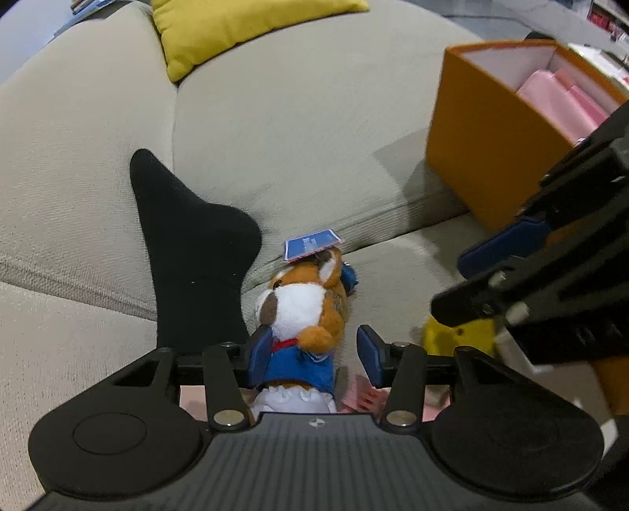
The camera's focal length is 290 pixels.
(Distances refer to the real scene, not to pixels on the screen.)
Input: How far would I have to move to get from the spot at pixel (370, 20) to the spot at pixel (213, 142) in a straight line? Answer in a sentence.
Output: They're about 39.9cm apart.
Input: What's the straight distance from the spot at pixel (403, 197) over to the spot at pixel (212, 108)? Tell me briefly.
Output: Around 32.3cm.
Input: Guess how far the spot at pixel (438, 34) is from the lens. Tell me briefly.
Output: Estimated at 38.2cm.
